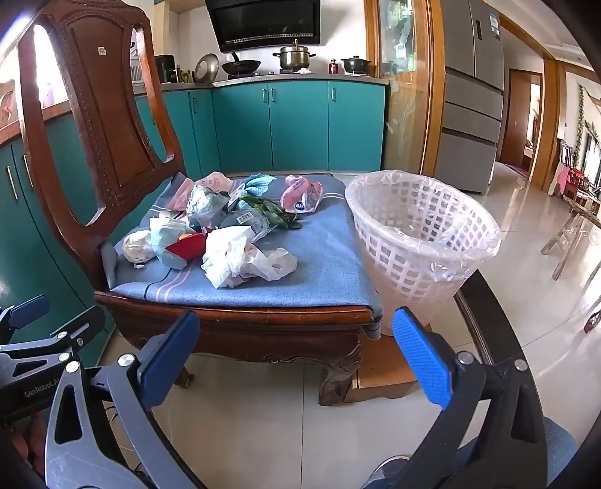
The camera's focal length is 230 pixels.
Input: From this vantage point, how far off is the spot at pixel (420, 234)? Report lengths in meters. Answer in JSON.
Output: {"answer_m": 0.479}
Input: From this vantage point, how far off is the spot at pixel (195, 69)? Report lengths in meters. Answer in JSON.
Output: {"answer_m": 1.371}
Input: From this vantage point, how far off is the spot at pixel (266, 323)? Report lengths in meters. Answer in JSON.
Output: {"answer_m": 0.248}
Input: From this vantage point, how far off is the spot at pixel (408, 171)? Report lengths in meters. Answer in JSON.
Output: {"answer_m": 1.205}
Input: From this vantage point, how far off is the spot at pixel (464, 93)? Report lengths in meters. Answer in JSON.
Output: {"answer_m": 1.067}
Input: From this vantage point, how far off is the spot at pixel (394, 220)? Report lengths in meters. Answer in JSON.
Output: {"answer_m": 0.488}
